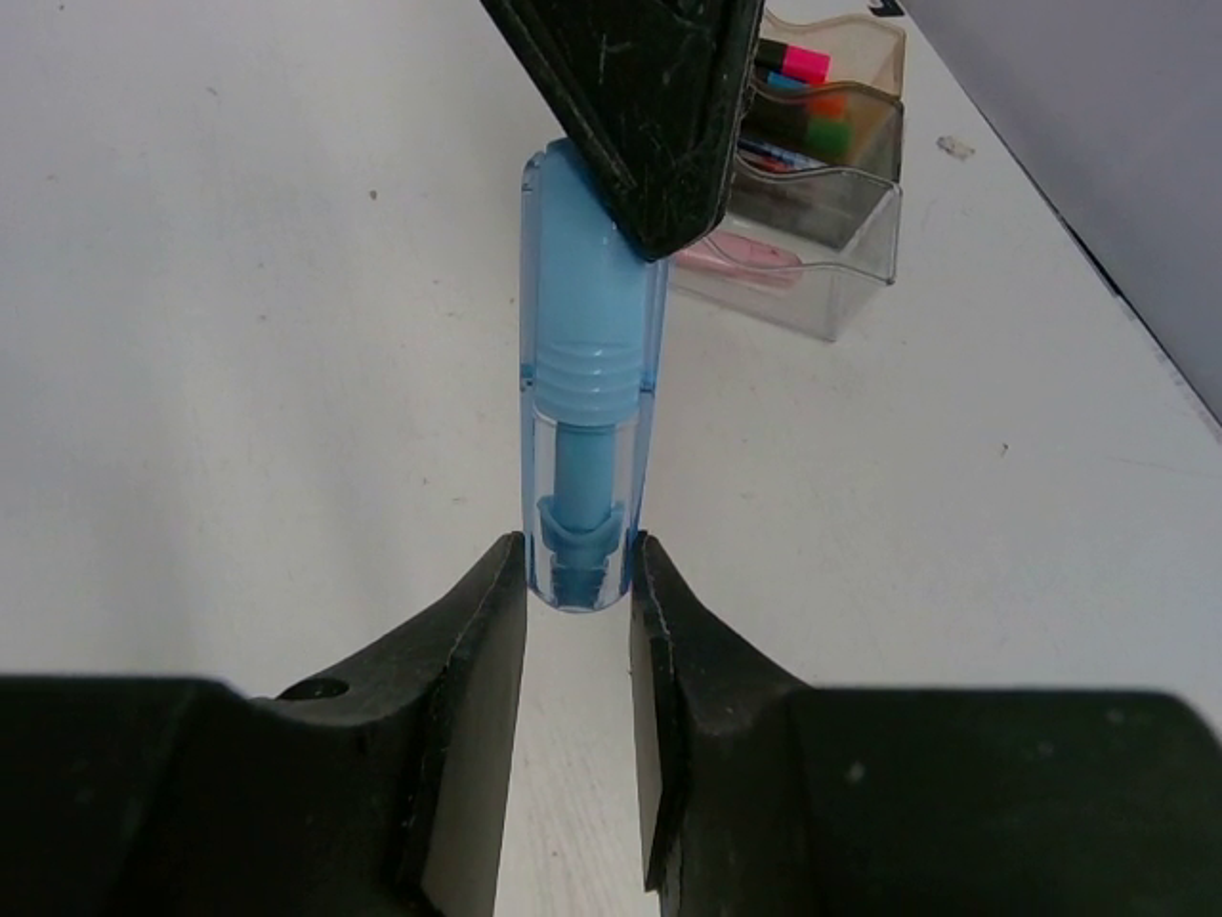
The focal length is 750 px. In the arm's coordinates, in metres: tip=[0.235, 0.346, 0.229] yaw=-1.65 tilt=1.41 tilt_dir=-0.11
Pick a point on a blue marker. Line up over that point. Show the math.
Blue marker: pixel (592, 295)
Spot straight below the gripper: (580, 553)
Offset right in the image ≈ -0.007 m
Offset up in the image ≈ 0.026 m
Image right, in the arm's axes = (cos(yaw), sin(yaw)) = (cos(-1.65), sin(-1.65)) = (-0.079, -0.997)
Image up, in the arm's axes = (-sin(yaw), cos(yaw)) = (0.997, -0.079)
Move = offset right × image right + offset up × image up = -0.007 × (-0.079, -0.997) + 0.026 × (0.997, -0.079) = (0.026, 0.005) m
Target = tip + move = (0.235, 0.346) + (0.026, 0.005) = (0.261, 0.351) m
Distance to move = √(0.026² + 0.005²) = 0.026 m
Already lined up (within 0.02 m)? 0.026 ≥ 0.02, so no
